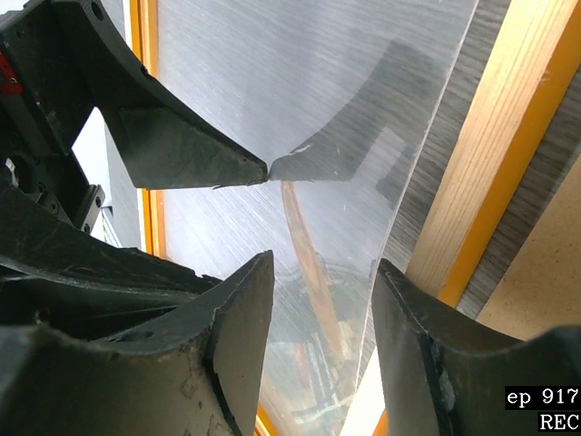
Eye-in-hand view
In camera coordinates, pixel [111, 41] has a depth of 0.183m.
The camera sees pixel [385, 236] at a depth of 0.166m.
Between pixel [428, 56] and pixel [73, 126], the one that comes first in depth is pixel [428, 56].
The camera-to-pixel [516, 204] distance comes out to 0.116m.
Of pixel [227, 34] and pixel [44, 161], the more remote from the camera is pixel [227, 34].
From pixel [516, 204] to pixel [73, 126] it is 0.179m.
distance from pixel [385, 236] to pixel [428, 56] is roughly 0.073m
